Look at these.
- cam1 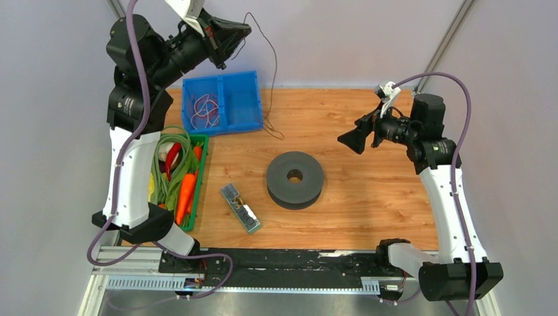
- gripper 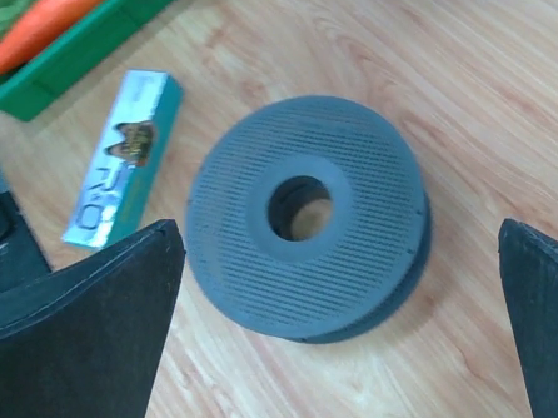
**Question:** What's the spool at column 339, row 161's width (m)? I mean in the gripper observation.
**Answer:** 0.201

